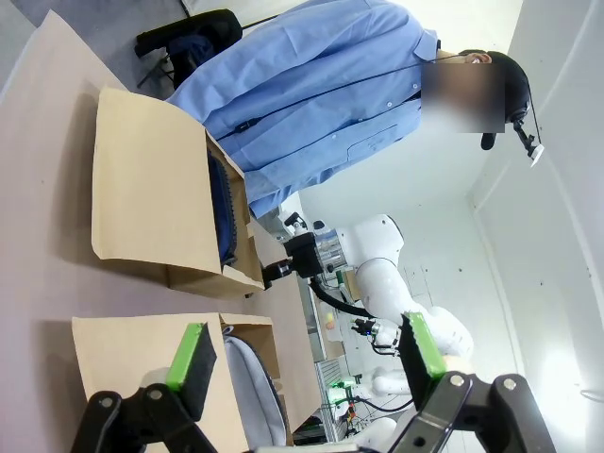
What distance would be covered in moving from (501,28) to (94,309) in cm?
359.7

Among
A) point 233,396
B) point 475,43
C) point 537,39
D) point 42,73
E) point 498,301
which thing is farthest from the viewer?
point 498,301

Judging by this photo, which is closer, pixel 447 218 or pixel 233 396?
pixel 233 396

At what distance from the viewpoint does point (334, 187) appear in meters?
3.893

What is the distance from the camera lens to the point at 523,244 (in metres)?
3.240

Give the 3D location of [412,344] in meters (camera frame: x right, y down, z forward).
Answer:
(0.041, 0.042, 0.119)

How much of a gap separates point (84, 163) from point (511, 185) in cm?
397.9

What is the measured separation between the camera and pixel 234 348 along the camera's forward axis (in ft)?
1.343

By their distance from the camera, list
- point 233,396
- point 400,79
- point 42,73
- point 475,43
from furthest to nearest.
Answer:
point 475,43
point 400,79
point 233,396
point 42,73

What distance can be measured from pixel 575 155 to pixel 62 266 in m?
3.219

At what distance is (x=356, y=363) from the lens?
319.8 cm

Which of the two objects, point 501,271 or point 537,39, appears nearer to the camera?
point 537,39

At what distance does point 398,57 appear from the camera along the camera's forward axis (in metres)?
0.639

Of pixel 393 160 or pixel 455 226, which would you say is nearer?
pixel 393 160

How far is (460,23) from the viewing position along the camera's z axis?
2457 millimetres

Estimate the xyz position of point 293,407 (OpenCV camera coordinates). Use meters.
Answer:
(-0.023, 0.461, 0.820)

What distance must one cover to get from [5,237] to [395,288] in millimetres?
655

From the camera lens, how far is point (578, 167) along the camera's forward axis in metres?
2.165

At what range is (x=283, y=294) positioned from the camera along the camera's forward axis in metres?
1.047

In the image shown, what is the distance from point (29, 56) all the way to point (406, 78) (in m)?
0.687

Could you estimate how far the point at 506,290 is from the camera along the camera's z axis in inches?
145.68

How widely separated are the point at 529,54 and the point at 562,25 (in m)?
0.578

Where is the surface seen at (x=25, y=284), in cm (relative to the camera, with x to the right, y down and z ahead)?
(-23.2, 4.5, 22.0)
